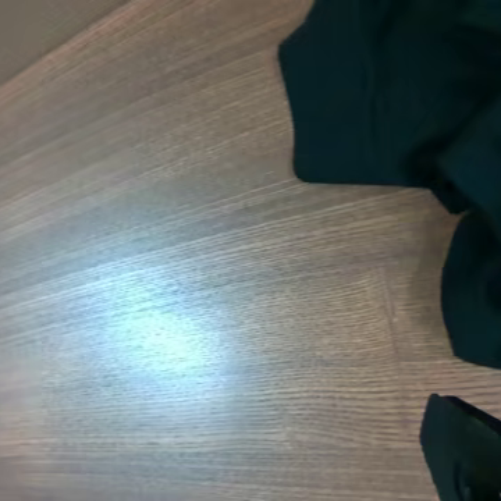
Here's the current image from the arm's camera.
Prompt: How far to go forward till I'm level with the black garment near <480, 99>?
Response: That'd be 15.0 centimeters.

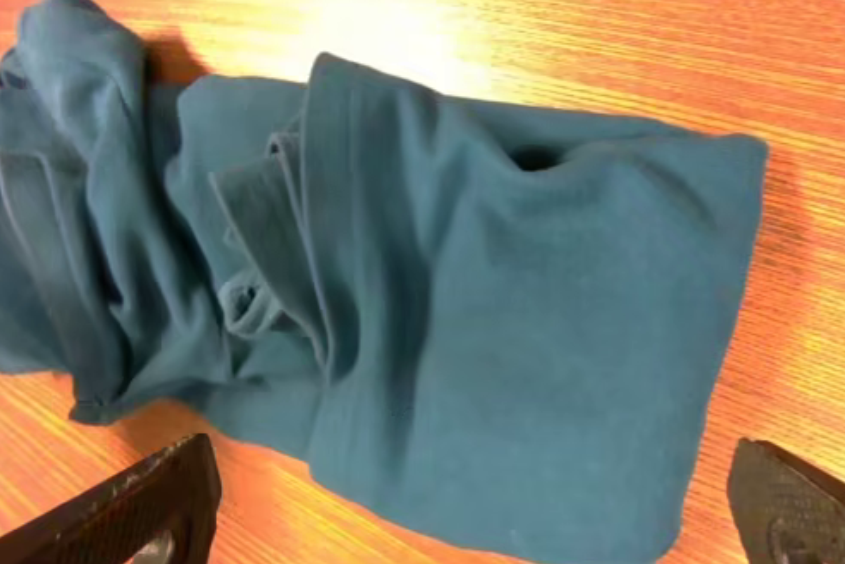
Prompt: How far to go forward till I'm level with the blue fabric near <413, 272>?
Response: That'd be 12.2 centimeters.

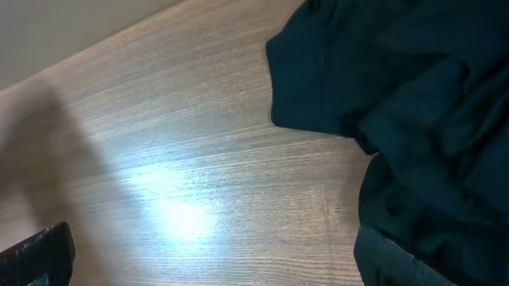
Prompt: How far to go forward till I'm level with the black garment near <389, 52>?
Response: That'd be 16.5 centimeters.

